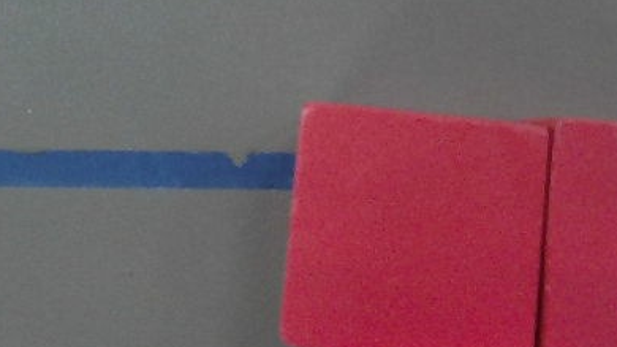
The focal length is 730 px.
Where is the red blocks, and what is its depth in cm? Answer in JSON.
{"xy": [420, 232], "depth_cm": 14.8}
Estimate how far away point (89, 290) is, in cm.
19.6
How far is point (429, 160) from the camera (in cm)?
14.9
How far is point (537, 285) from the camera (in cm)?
14.8
